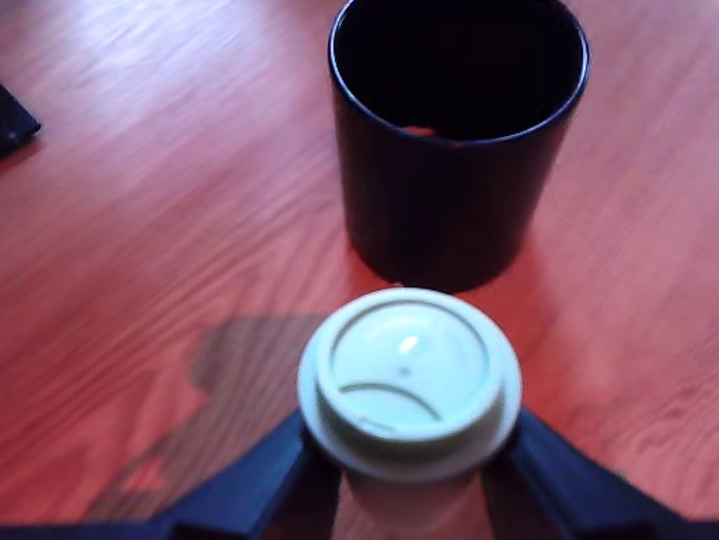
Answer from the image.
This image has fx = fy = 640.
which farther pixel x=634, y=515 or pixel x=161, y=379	pixel x=161, y=379
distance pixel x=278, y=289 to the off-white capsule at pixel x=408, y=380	17.5cm
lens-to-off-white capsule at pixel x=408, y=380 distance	9.7cm
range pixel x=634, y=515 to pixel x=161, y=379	20.3cm
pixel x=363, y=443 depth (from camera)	9.2cm
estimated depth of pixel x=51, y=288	26.9cm
